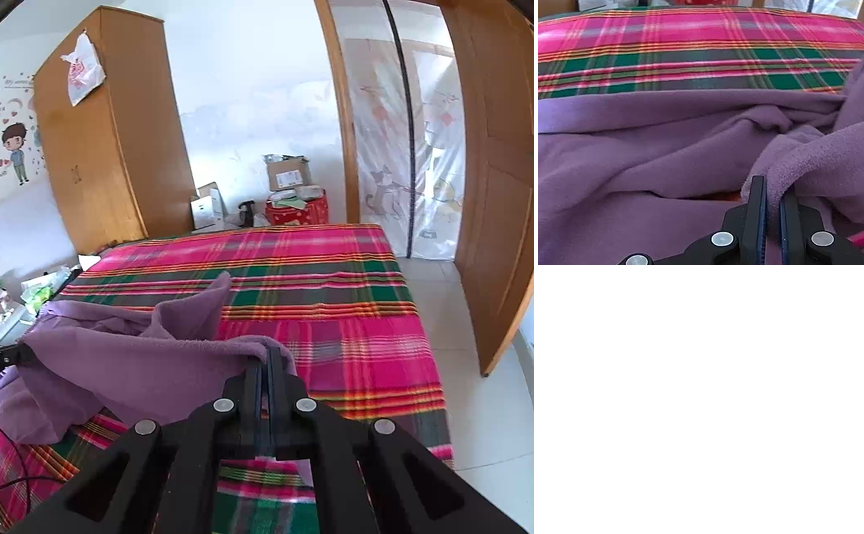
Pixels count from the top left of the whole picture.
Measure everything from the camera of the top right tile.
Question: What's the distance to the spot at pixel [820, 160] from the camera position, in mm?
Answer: 106 mm, roughly.

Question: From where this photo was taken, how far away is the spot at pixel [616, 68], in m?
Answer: 0.357 m from the camera.

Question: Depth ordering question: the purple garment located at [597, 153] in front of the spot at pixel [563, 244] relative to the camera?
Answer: No.

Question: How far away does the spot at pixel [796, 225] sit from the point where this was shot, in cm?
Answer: It's 8.3 cm away.

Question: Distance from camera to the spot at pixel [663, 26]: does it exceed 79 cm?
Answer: No.

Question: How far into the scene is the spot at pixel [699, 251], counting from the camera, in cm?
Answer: Somewhere near 7.6 cm.

